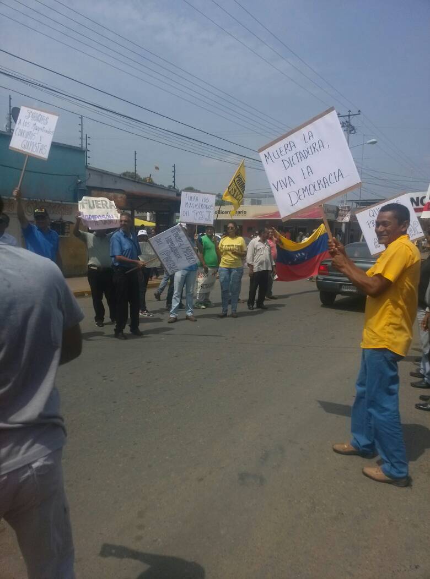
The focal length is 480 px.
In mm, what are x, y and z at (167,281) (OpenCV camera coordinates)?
(-1174, -199, 12047)

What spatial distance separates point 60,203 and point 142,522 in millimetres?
15041

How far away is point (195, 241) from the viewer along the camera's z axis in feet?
33.8

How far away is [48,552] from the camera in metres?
1.68

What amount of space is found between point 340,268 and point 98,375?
3.51 m

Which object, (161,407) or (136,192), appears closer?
(161,407)

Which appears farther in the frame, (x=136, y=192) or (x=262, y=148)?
(x=136, y=192)

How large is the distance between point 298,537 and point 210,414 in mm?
1845

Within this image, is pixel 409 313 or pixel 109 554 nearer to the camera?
pixel 109 554

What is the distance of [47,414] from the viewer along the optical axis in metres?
1.67

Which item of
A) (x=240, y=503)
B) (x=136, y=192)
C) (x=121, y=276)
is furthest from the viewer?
(x=136, y=192)

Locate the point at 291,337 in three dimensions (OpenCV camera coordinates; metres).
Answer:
(1.25, 0.78, 7.89)

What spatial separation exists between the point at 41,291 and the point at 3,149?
49.8 ft

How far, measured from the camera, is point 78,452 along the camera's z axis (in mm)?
3766

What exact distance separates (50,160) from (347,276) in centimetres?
1534

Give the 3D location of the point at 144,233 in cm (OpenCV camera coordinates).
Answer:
(-172, -136, 1175)

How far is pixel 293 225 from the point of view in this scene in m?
37.6

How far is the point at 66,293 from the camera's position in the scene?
1.76 metres

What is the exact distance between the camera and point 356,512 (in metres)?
3.01

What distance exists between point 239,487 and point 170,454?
2.26 feet

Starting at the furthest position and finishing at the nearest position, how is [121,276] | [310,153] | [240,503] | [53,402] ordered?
1. [121,276]
2. [310,153]
3. [240,503]
4. [53,402]

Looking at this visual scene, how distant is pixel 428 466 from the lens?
3611 mm

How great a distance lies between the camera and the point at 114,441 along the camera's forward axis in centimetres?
395
